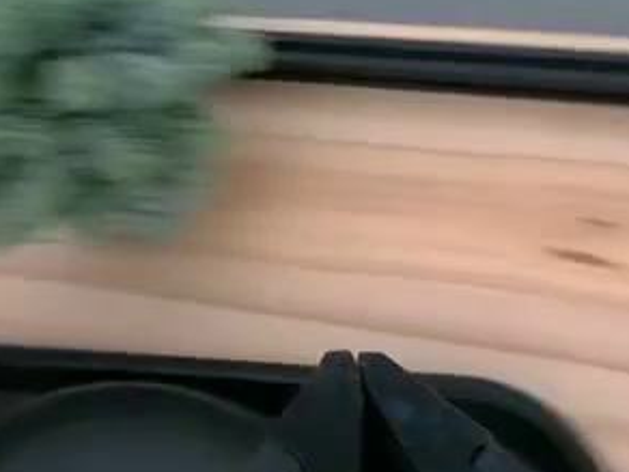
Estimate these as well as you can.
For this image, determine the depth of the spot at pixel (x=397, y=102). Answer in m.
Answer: ~0.389 meters
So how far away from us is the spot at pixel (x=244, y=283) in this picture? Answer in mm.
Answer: ~364 millimeters
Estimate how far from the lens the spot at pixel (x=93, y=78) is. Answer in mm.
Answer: ~271 millimeters
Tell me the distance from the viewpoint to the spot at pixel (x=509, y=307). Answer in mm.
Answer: ~339 millimeters
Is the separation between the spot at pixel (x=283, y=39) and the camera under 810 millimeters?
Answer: yes
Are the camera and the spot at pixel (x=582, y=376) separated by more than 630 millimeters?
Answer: no
